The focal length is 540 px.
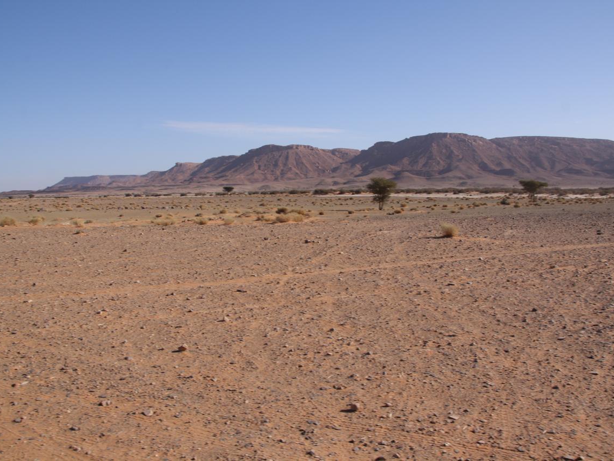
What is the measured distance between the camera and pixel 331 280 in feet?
45.5

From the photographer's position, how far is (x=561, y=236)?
21.9 metres

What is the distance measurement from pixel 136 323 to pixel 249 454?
535 centimetres

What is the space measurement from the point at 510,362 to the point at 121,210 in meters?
54.7

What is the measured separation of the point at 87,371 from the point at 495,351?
19.2 feet

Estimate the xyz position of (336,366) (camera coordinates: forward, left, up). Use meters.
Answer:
(7.53, -0.42, -1.90)

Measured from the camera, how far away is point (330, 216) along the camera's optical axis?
42135 mm

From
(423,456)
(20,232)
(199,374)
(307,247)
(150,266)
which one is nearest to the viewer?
(423,456)

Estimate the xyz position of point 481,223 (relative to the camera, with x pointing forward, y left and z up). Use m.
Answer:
(29.78, -9.74, 0.39)

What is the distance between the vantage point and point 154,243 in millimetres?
22510

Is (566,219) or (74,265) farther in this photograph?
(566,219)

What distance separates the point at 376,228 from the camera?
28250 mm

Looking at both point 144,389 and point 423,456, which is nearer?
point 423,456

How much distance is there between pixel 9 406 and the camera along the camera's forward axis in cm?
633

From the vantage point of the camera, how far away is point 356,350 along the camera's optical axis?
26.8ft

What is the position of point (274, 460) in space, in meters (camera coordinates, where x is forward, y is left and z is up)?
(5.07, 0.31, -2.17)

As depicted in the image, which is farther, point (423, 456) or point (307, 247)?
point (307, 247)

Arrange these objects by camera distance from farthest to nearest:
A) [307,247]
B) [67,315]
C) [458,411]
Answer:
[307,247]
[67,315]
[458,411]

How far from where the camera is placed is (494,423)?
18.7ft

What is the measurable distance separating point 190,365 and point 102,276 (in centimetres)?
813

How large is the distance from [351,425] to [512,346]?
3.62m

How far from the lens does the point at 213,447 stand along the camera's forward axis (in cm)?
536

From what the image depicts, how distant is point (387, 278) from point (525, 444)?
8.63m
